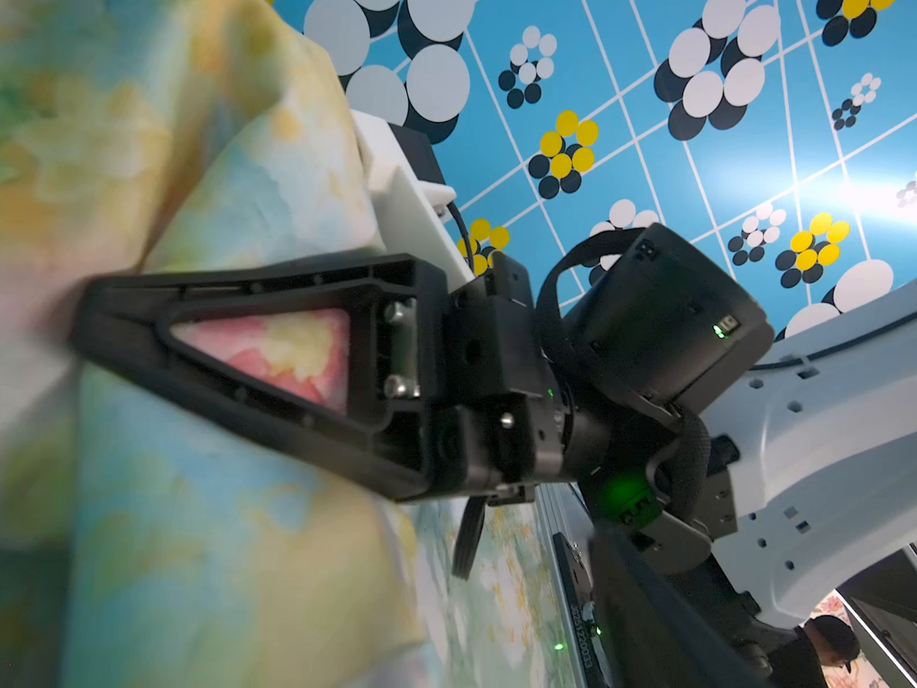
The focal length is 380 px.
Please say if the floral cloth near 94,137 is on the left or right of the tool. left
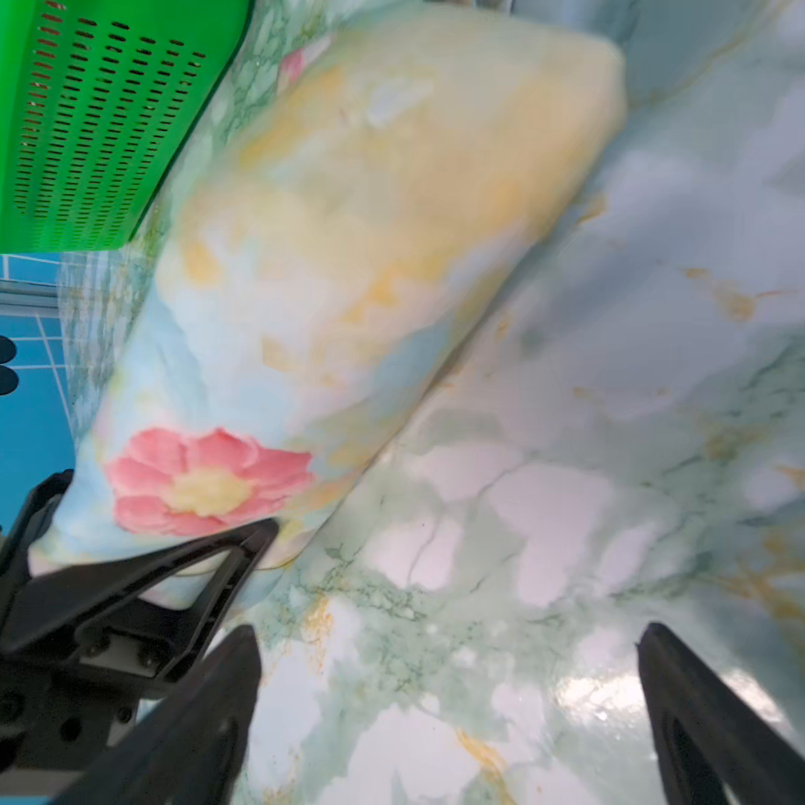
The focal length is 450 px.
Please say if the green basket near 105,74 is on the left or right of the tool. left
